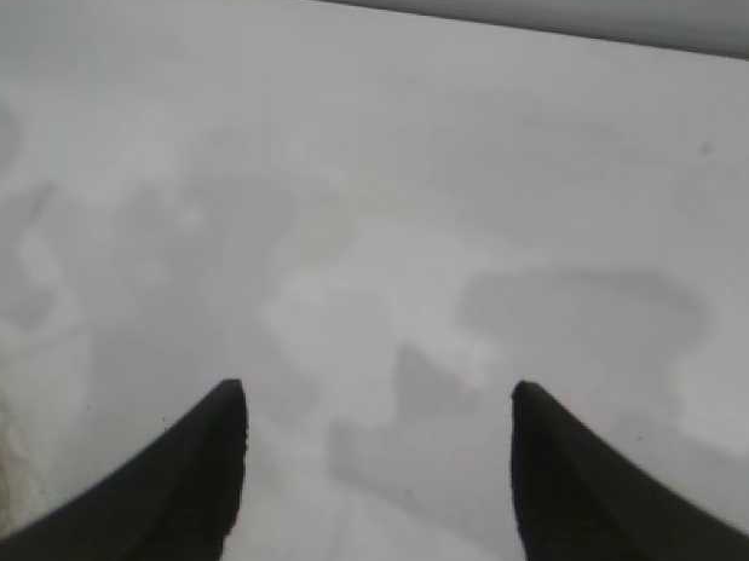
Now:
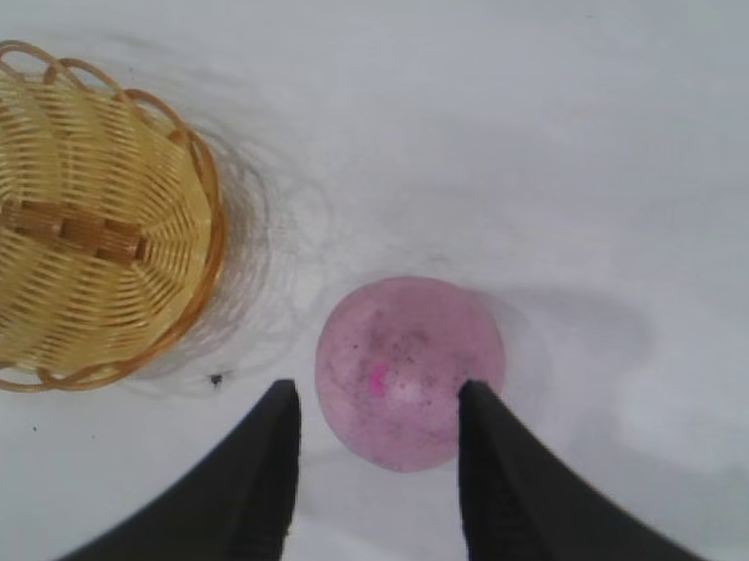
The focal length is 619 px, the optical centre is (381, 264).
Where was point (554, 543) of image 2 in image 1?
on the gripper
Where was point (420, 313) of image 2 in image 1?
out of view
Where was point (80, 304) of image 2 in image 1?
out of view
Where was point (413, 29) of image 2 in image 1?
[440, 421]
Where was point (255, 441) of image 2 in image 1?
on the gripper
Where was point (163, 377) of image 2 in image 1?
out of view
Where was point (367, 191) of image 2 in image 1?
out of view
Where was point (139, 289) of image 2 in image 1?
out of view
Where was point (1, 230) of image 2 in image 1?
out of view
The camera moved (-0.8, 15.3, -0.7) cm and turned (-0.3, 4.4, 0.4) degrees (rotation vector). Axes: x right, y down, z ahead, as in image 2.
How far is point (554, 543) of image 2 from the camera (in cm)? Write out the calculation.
In image 1: it moves with the camera, so can't triangulate
Depth ≈ 7.0 cm
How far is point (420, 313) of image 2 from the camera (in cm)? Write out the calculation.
In image 1: out of view, so can't triangulate
Depth ≈ 21.1 cm
